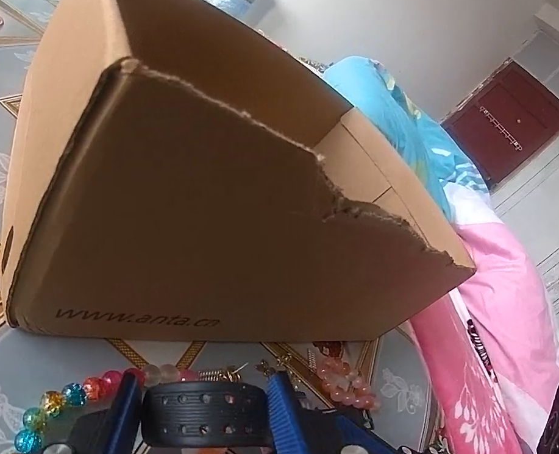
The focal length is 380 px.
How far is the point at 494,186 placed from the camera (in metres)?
2.620

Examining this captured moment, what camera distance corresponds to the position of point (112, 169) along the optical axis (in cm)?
7.7

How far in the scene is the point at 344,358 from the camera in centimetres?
27.2

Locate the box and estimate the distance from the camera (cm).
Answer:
(200, 177), 8.9 cm

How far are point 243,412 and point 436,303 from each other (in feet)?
1.380

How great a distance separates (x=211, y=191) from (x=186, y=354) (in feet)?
0.343

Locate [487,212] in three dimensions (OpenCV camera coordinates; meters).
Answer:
(0.413, -0.046, 0.661)

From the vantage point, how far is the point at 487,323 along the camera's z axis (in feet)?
1.808

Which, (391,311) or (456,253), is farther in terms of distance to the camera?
(456,253)

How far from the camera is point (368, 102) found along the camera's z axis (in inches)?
22.84

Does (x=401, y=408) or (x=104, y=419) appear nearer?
(x=104, y=419)

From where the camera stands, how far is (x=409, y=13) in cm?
220.6

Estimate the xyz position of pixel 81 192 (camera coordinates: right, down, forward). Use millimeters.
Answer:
(-45, -9, 78)

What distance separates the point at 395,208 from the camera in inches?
13.00

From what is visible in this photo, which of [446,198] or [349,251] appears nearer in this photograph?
[349,251]

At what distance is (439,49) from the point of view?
2.491 metres

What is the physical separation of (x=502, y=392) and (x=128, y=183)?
64.6cm

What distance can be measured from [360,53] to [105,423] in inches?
105.42
